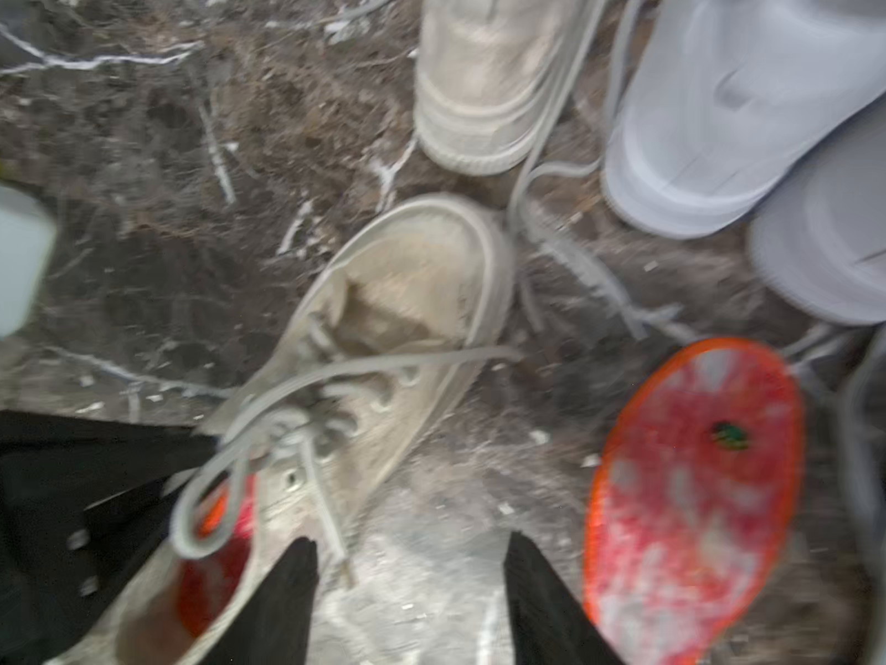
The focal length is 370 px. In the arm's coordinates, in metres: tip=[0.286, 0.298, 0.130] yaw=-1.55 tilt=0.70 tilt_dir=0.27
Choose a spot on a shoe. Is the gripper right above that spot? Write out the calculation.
Shoe: pixel (402, 312)
Spot straight below the gripper: (451, 486)
Offset right in the picture: about -0.018 m
Offset up in the picture: about 0.080 m
Picture right, in the arm's axes = (cos(yaw), sin(yaw)) = (cos(-1.55), sin(-1.55)) = (0.021, -1.000)
Picture up, in the arm's axes = (-sin(yaw), cos(yaw)) = (1.000, 0.021)
Move = offset right * picture right + offset up * picture up = -0.018 * (0.021, -1.000) + 0.080 * (1.000, 0.021) = (0.080, 0.020) m
Goal = tip + move = (0.286, 0.298) + (0.080, 0.020) = (0.366, 0.318) m
Distance to move = sqrt(0.080^2 + 0.020^2) = 0.082 m
Lined up (within 0.02 m)? 0.082 >= 0.02, so no
